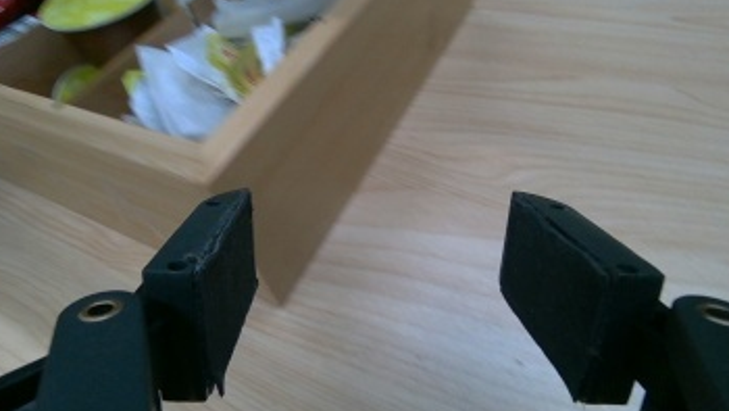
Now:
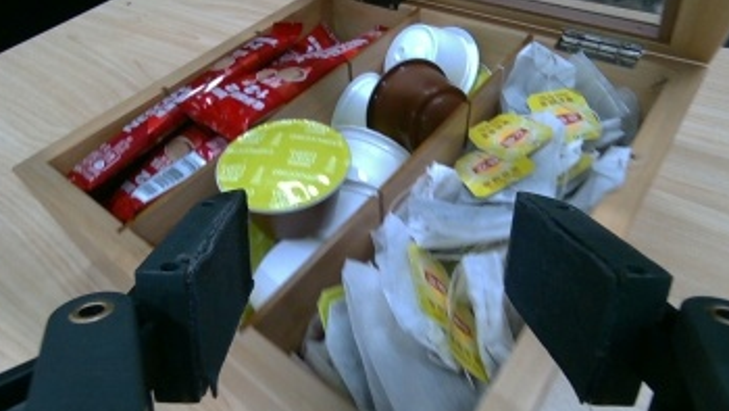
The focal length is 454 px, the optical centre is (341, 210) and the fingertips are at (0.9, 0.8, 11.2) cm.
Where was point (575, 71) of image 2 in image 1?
out of view
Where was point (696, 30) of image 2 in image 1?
out of view
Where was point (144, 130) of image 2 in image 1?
out of view
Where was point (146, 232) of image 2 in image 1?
out of view
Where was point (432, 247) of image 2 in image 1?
[232, 36]
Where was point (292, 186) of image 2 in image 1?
[106, 9]
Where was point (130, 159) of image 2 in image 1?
out of view
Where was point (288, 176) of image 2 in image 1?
[103, 4]
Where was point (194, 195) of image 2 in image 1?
[31, 45]
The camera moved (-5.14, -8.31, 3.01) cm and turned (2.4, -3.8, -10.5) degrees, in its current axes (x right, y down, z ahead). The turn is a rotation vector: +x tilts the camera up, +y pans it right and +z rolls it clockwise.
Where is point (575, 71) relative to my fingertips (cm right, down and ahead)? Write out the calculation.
In image 1: out of view, so can't triangulate
Depth ~ 22.5 cm
Right of the camera = (x - centre x) * depth / focal length = (575 - 341) * 22.5 / 454 = 11.6 cm
Down from the camera = (y - centre y) * depth / focal length = (71 - 210) * 22.5 / 454 = -6.9 cm
From the fingertips = (right, down, depth) - fingertips = (11.6, -6.9, 22.5) - (0.9, 0.8, 11.2) = (10.7, -7.7, 11.3) cm
Between the fingers? no
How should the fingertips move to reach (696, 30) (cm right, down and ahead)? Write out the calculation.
In image 1: out of view, so can't triangulate
Depth ~ 17.3 cm
Right of the camera ~ 13.7 cm
Down from the camera ~ -6.9 cm
From the fingertips = (right, down, depth) - fingertips = (13.7, -6.9, 17.3) - (0.9, 0.8, 11.2) = (12.8, -7.7, 6.1) cm
Between the fingers? no
